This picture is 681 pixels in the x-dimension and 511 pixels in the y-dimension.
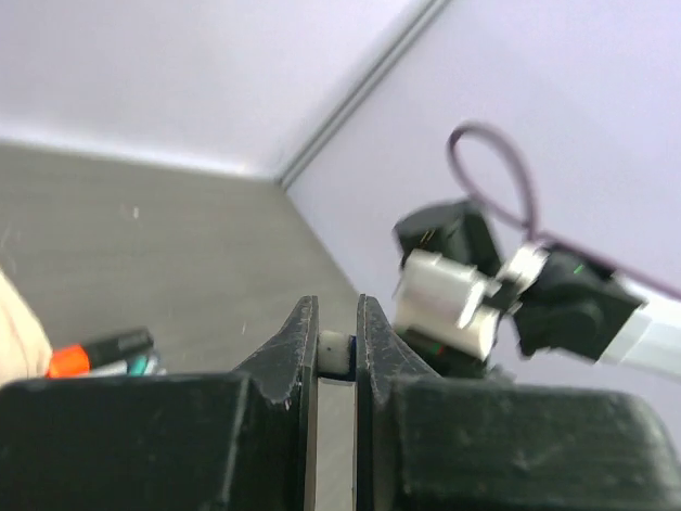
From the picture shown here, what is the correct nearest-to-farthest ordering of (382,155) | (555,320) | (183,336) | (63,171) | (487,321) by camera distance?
(487,321) < (555,320) < (183,336) < (63,171) < (382,155)

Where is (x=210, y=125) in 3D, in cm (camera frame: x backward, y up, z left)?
(-70.8, 21.8, 21.7)

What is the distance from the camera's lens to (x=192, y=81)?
24.21 inches

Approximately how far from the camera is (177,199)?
0.641 m

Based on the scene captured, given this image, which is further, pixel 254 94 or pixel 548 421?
pixel 254 94

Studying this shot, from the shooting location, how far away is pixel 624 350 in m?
0.298

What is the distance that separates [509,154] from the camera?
0.735m

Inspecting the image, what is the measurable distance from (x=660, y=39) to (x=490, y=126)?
26.1 centimetres

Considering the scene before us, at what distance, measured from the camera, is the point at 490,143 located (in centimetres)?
76.2

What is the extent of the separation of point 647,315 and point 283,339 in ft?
0.961

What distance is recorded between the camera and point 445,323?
0.808 ft

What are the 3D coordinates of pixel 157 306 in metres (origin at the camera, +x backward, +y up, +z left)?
(-0.484, -0.058, 0.210)

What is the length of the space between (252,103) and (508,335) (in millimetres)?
612

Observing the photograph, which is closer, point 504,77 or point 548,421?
point 548,421

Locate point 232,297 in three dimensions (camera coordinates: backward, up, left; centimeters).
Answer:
(-58.0, -5.8, 14.8)

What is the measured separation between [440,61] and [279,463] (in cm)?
85.2

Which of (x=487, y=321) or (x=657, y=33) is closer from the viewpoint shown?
(x=487, y=321)

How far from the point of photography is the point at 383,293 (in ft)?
2.854

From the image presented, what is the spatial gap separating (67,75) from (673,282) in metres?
0.881

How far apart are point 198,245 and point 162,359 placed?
0.205 meters

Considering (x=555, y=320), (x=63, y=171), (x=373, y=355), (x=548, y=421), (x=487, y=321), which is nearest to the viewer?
(x=548, y=421)

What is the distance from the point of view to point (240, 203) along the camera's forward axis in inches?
29.98

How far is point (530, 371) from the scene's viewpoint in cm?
74.9
